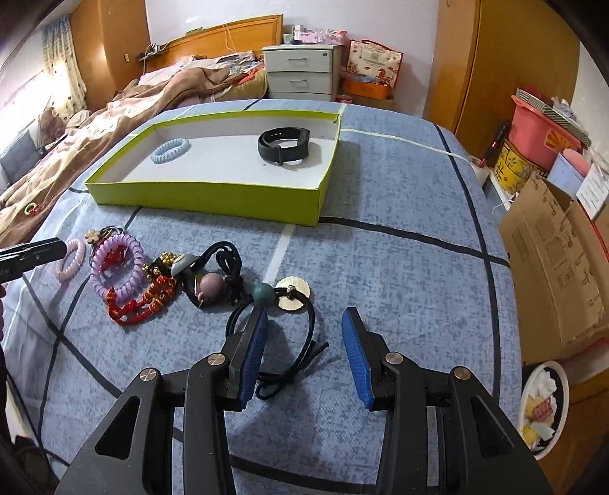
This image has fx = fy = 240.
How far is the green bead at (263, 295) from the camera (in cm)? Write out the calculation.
Actual size ≈ 1.3 cm
Opposite edges: (252, 295), (275, 295)
Apparent size = 275 − 252 = 23 px
Distance from the camera = focal length × actual size ÷ apparent size = 240 × 1.3 ÷ 23 = 13.6 cm
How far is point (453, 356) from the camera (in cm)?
10.5
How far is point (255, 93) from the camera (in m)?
1.06
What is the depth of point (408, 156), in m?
0.23
